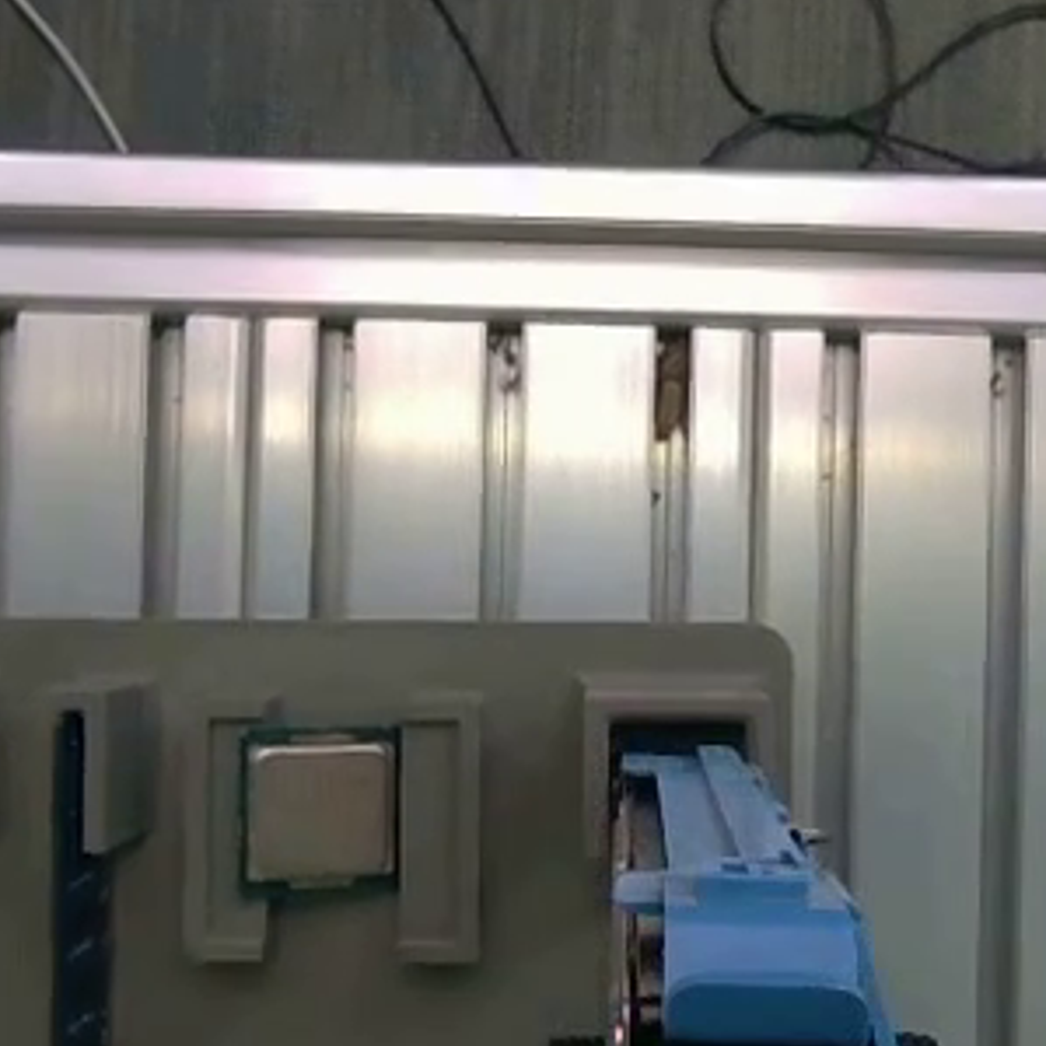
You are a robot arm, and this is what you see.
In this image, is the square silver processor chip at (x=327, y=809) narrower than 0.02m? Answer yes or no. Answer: no
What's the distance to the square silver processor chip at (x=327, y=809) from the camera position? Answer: 308mm
